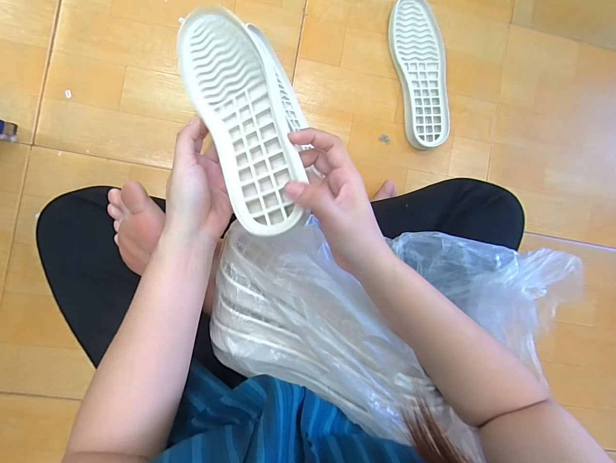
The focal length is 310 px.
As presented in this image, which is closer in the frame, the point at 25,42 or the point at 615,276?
the point at 25,42

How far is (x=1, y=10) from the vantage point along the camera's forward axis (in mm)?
446

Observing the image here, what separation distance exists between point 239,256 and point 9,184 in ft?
1.43

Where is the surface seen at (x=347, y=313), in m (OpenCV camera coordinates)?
(0.037, 0.080, 0.315)

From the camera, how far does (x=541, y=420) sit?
1.004ft

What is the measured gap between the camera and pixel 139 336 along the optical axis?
0.27 metres

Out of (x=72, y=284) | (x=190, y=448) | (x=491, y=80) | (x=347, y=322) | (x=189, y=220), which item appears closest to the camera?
(x=190, y=448)

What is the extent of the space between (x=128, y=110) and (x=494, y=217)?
22.85 inches

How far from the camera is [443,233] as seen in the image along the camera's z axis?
373 millimetres

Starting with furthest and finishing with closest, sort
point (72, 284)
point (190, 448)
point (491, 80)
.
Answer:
1. point (491, 80)
2. point (72, 284)
3. point (190, 448)

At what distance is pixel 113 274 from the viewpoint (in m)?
0.40

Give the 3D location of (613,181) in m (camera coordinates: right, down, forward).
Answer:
(0.605, -0.103, 0.657)

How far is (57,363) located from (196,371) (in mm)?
329

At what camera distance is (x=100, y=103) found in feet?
1.60

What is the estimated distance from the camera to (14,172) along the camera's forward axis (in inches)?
18.48

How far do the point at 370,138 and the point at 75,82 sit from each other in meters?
0.52

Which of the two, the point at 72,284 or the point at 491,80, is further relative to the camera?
the point at 491,80

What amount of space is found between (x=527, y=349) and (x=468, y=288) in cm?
9.7

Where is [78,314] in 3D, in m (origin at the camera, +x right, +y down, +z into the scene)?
(-0.302, 0.107, 0.393)

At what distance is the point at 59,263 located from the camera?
0.39 m

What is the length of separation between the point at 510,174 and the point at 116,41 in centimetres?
77.0

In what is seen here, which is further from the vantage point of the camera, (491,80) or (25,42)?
(491,80)

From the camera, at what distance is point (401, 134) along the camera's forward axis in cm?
57.9
